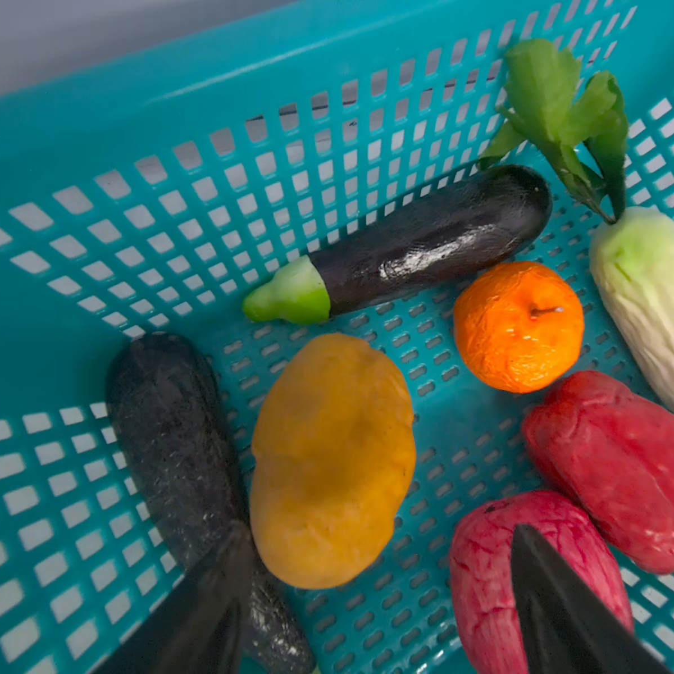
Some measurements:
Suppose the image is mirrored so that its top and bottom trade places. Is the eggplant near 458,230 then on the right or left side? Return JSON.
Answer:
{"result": "right"}
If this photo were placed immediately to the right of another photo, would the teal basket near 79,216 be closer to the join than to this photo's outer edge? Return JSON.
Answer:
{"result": "yes"}
